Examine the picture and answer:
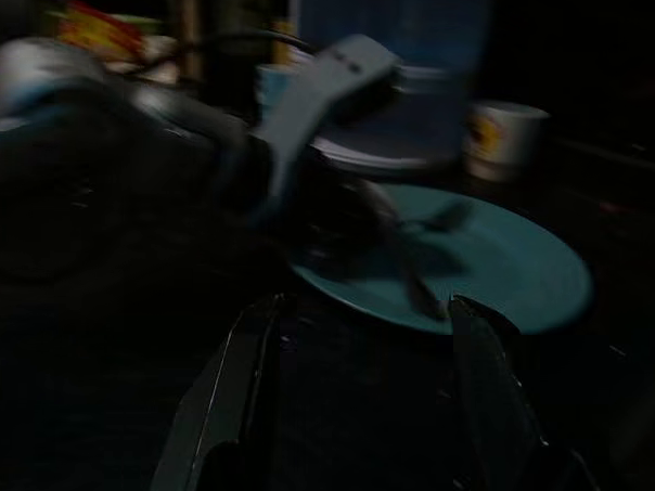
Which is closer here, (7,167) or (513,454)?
(513,454)

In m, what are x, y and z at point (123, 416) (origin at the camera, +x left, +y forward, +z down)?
(0.079, 0.168, 0.066)

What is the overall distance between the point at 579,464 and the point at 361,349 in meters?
0.162

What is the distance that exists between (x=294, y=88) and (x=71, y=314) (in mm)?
177

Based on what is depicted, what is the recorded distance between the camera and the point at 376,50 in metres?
0.260

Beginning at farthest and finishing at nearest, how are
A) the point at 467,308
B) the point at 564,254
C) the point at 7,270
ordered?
1. the point at 564,254
2. the point at 7,270
3. the point at 467,308

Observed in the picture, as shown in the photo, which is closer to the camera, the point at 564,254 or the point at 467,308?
the point at 467,308

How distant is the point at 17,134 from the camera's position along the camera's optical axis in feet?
0.581

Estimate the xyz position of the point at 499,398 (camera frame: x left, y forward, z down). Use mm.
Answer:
(-32, 80, 28)

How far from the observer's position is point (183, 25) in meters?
0.661

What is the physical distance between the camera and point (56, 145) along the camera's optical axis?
0.613 feet

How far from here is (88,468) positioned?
148 mm

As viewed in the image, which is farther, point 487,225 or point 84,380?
point 487,225

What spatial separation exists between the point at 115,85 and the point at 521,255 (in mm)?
292

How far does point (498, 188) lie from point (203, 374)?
48.8 cm

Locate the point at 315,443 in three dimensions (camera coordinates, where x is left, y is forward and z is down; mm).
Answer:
(5, 172, 79)

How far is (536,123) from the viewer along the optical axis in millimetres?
494

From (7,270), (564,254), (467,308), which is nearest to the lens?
(467,308)

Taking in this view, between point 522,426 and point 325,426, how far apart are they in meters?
0.123

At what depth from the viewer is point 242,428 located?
0.070 metres

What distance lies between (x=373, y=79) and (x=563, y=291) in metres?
0.180

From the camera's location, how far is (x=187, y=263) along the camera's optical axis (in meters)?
0.268

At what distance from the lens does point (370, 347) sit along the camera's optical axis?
0.735 ft
